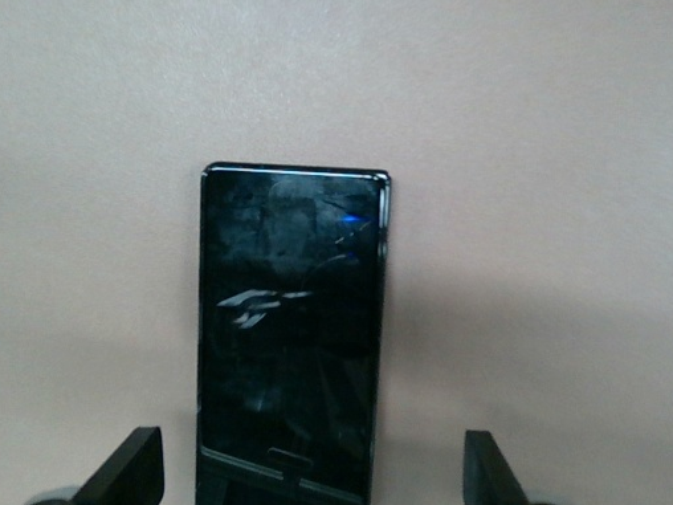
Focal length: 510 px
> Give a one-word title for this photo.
Phone
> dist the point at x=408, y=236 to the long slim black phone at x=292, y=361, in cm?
6.6 centimeters
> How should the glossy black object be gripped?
Gently, by its sides
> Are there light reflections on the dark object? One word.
Yes
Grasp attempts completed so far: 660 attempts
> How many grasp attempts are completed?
So far, 660 grasp attempts have been completed.
